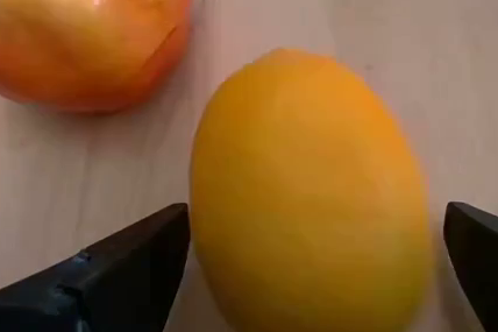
If the robot picked up the yellow fruit near x=310, y=214, it would carry it to the orange-yellow fruit near x=62, y=21 by moving it to the left in the frame.
The yellow fruit near x=310, y=214 is the target; the vertical direction the orange-yellow fruit near x=62, y=21 needs to travel in the image is down.
